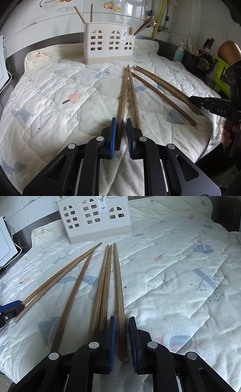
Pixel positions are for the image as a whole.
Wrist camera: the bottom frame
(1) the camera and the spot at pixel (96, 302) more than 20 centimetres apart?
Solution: no
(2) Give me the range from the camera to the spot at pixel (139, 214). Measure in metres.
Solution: 0.395 metres
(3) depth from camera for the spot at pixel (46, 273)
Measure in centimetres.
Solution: 24.8 centimetres
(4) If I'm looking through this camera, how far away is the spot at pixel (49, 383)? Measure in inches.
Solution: 1.8 inches
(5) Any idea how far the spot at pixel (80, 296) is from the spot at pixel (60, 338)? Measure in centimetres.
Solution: 6.7 centimetres
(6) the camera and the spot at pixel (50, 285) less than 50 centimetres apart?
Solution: yes
